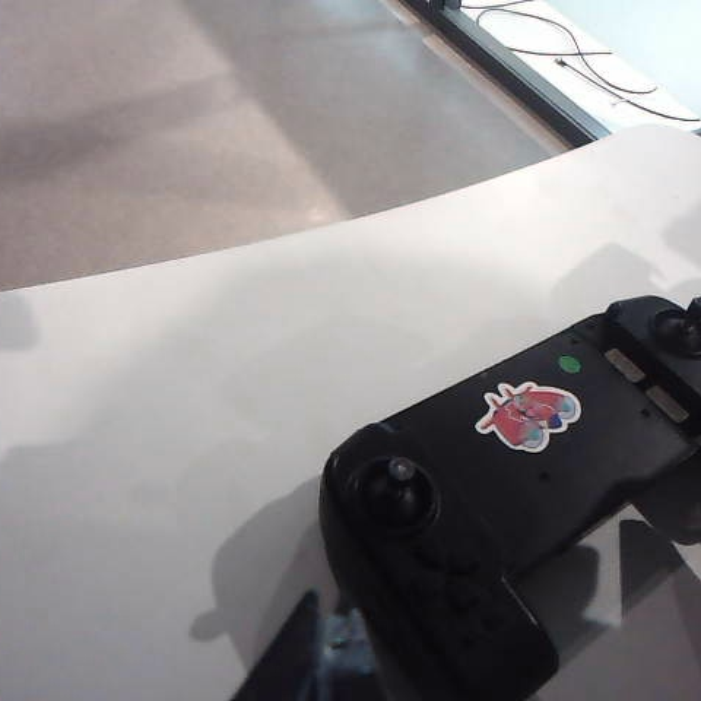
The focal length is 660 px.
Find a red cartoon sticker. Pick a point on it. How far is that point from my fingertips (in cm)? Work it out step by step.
Where the fingertips would meet: pixel (322, 617), depth ≈ 9.5 cm
Red cartoon sticker: pixel (529, 416), depth ≈ 28.4 cm
Forward = object depth − fingertip depth = 28.4 − 9.5 = 18.9 cm
Right of the fingertips ≈ 7.0 cm
Down from the fingertips ≈ -1.0 cm
Total distance = √(forward² + right² + down²) = √(18.9² + 7.0² + (-1.0)²) = 20.2 cm
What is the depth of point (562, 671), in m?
0.248
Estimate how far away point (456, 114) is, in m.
1.778
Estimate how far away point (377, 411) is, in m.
0.306
